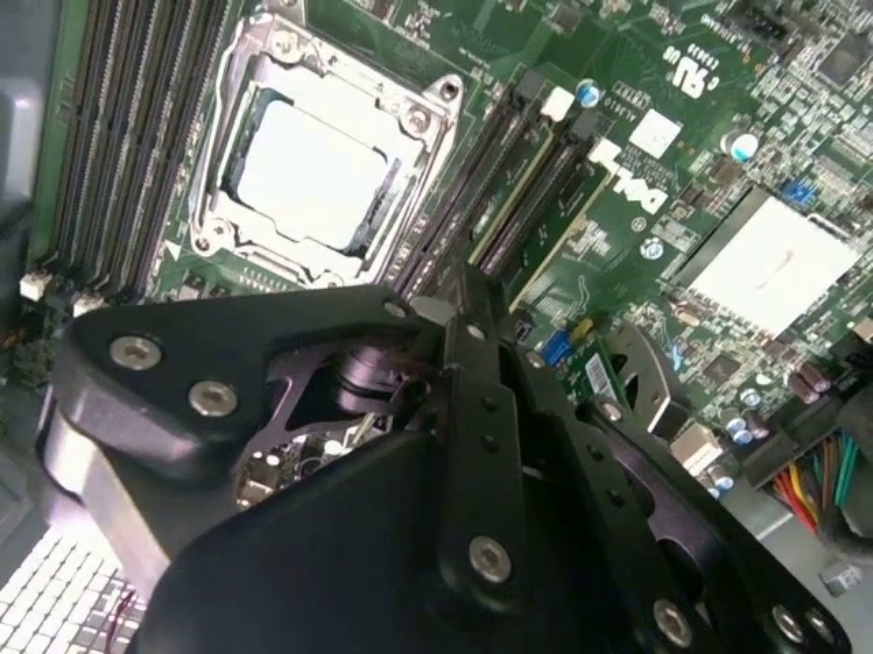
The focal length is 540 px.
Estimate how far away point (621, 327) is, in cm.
19.1
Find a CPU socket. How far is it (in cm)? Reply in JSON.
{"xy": [322, 157], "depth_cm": 18.1}
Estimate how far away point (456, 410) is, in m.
0.09
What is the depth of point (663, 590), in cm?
7.2
